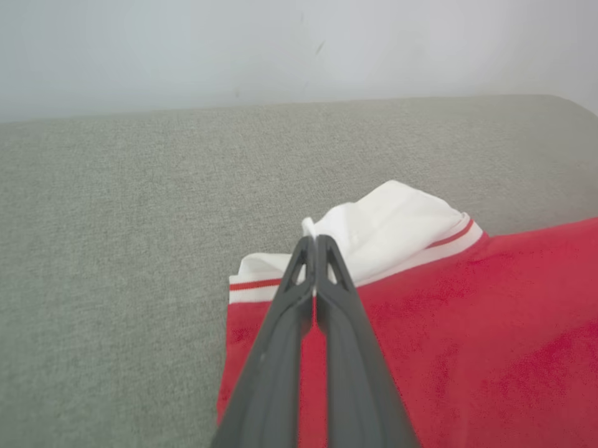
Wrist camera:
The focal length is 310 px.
Question: Which is more close to camera, the spot at (122,343) or the white sleeve at (390,218)? Reply in plain English.
Answer: The nearer to the camera, of the spot at (122,343) and the white sleeve at (390,218), is the spot at (122,343).

Question: How far apart, point to point, are the spot at (33,21) and the white sleeve at (390,218)? Reply in plain English.
Answer: The distance from the spot at (33,21) to the white sleeve at (390,218) is 0.428 m.

Question: What's the camera depth reading for the spot at (463,421)? Reply in plain English.
Answer: The depth of the spot at (463,421) is 0.150 m.

Question: How far is the spot at (555,344) from where the picture was taken? Reply in plain English.
Answer: The photo places the spot at (555,344) at a depth of 0.185 m.

Question: What distance separates the spot at (410,326) from the camera? Reply in plain English.
Answer: Along the camera's viewing axis, the spot at (410,326) is 0.179 m out.

Question: Would you say the spot at (143,409) sits under 0.19 m away from the camera?
Answer: yes

Question: Would you say the spot at (570,68) sits under 1 m away from the camera?
Answer: yes

